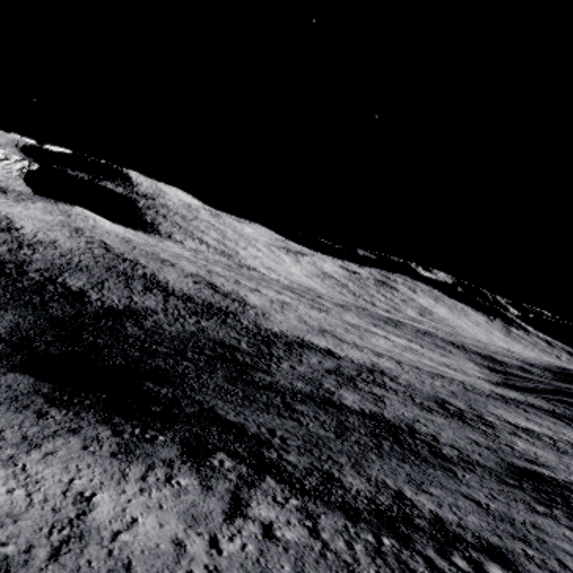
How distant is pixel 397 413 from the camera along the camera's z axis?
43.5 metres

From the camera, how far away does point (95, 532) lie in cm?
1462

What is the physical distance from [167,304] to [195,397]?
41103 millimetres

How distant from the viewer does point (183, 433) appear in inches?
1083

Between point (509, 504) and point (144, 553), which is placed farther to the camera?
point (509, 504)

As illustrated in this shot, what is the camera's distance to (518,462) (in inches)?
1426

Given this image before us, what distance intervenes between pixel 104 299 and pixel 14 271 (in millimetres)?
13685

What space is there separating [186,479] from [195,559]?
6768 millimetres

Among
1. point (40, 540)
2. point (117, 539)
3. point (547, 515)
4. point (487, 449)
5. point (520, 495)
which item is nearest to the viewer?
point (40, 540)

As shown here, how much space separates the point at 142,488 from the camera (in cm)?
1885

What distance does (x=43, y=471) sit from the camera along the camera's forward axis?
1865 cm

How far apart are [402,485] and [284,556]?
475 inches

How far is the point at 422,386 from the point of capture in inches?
2423

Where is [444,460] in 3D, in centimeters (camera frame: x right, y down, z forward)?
(1051, 1176, 3260)

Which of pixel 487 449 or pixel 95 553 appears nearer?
pixel 95 553

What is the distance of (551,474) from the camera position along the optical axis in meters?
34.7

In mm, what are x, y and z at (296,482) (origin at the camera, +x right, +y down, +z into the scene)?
(486, 9550, 23182)

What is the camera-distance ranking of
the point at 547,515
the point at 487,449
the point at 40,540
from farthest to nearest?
the point at 487,449, the point at 547,515, the point at 40,540

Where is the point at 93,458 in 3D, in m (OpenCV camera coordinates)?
(-8.59, 7.75, 21.21)

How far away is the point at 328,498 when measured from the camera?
22045mm

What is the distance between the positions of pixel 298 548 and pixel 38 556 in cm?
845

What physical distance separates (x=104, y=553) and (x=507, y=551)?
1658 centimetres

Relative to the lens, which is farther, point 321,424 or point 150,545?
point 321,424
